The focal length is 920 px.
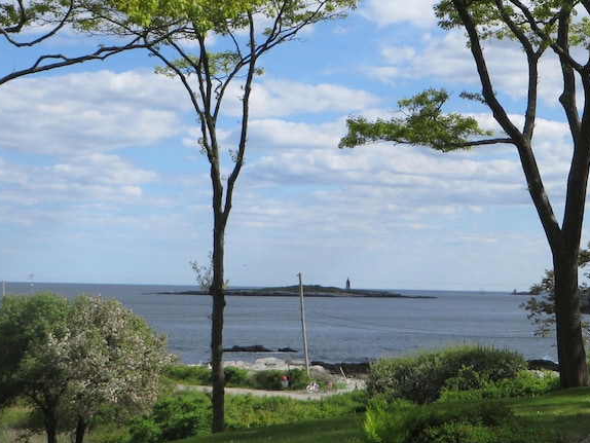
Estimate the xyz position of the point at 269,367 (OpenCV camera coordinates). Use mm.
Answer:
(-1762, 10424, 66600)

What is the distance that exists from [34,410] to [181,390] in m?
19.6

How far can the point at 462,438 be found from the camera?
10.3m

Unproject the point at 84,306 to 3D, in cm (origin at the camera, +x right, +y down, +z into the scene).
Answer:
(-660, 266, 2944)

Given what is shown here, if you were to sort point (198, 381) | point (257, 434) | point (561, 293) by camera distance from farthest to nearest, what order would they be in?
point (198, 381), point (561, 293), point (257, 434)

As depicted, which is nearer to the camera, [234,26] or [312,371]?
[234,26]

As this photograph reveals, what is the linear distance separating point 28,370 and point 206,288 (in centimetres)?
804

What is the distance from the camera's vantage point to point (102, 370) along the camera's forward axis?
93.6ft

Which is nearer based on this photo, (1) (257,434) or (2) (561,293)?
(1) (257,434)

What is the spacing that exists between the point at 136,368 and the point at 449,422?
65.5ft

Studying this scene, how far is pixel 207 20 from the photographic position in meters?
19.4

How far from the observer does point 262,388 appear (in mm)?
56439

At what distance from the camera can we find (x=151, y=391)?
30283mm

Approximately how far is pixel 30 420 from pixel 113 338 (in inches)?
196

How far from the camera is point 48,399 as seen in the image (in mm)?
28744

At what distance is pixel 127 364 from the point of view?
95.5 ft

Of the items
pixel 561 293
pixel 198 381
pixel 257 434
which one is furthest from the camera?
pixel 198 381

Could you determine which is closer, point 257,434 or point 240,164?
point 257,434

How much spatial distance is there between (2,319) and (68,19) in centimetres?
1436

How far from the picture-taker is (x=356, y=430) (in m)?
14.5

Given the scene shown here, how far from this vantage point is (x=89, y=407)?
28632mm

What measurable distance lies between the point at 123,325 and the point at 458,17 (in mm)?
14626

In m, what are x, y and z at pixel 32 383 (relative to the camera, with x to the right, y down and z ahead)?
(-7.96, 4.91, 28.62)
